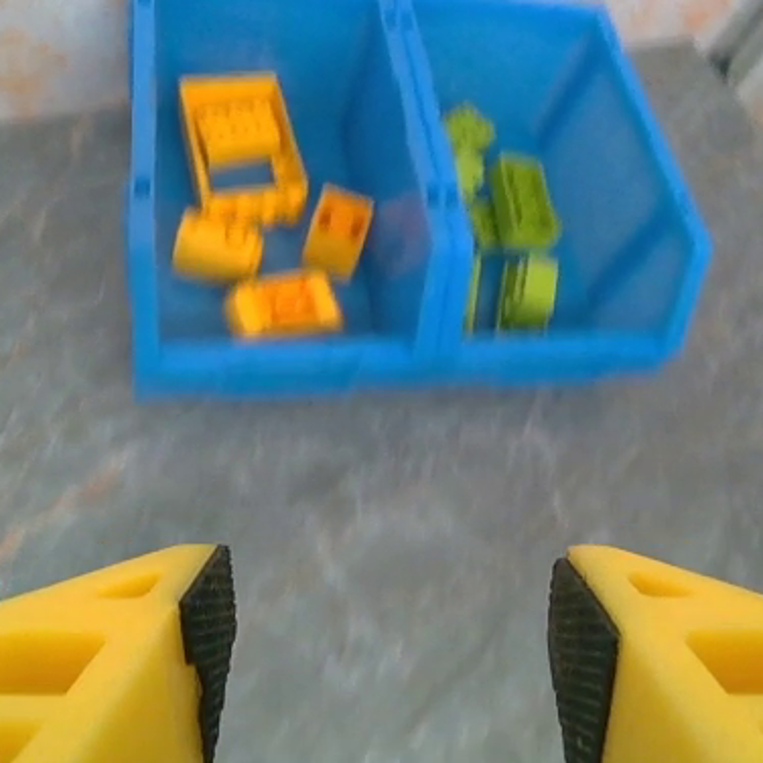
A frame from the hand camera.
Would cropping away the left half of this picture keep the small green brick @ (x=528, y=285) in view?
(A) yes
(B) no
A
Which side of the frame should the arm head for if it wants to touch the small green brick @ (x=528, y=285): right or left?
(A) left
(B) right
B
